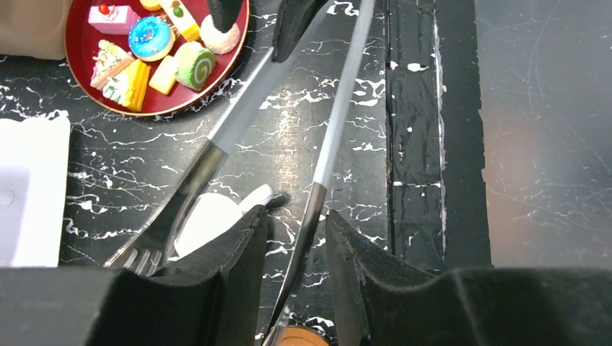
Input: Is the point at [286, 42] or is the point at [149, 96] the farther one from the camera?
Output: point at [149, 96]
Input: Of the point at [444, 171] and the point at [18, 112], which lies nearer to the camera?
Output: point at [444, 171]
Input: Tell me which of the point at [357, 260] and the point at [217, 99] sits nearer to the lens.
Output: point at [357, 260]
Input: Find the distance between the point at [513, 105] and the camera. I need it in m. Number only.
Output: 0.414
